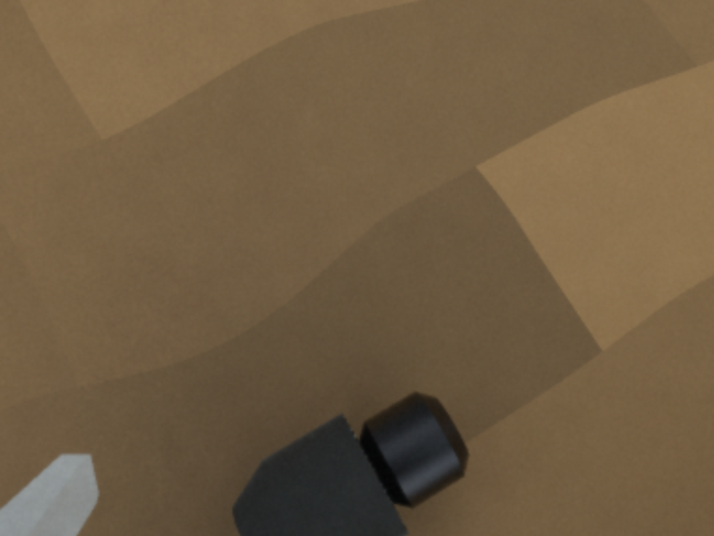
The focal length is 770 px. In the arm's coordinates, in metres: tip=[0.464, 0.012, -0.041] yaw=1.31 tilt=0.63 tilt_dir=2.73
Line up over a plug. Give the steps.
Plug: pixel (342, 491)
Where the gripper would land if lowered vertically: (399, 469)
Gap right in the picture ≈ -0.008 m
Gap up in the picture ≈ -0.003 m
Picture right, in the arm's axes = (cos(yaw), sin(yaw)) = (cos(1.31), sin(1.31)) = (0.258, 0.966)
Picture up, in the arm's axes = (-sin(yaw), cos(yaw)) = (-0.966, 0.258)
Move = gap right × picture right + gap up × picture up = -0.008 × (0.258, 0.966) + (-0.003) × (-0.966, 0.258) = (0.001, -0.009) m
Target = tip + move = (0.464, 0.012) + (0.001, -0.009) = (0.465, 0.003) m
Length of the move = √(0.001² + (-0.009)²) = 0.009 m
Lined up to begin with (within 0.02 m)? 0.009 < 0.02, so yes
